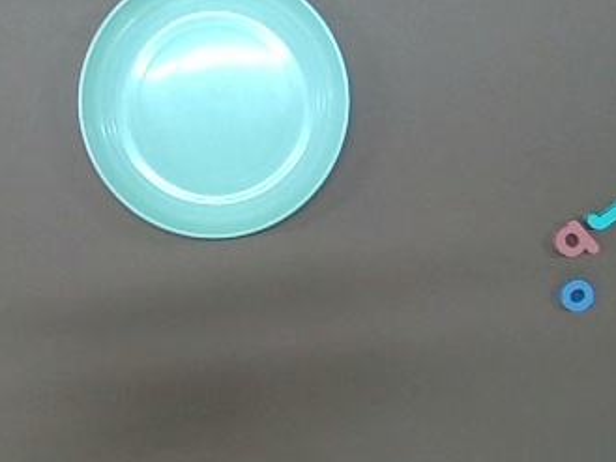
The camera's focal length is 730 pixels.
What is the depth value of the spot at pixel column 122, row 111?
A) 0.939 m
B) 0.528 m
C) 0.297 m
B
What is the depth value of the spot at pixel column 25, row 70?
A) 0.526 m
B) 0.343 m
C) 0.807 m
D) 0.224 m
A
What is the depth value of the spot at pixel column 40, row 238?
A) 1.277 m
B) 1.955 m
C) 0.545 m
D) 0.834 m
C
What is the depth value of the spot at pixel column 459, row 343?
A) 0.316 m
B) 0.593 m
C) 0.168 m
B
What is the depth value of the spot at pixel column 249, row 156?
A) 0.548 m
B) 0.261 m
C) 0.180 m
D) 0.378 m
A
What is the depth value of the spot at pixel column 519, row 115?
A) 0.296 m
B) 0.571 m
B
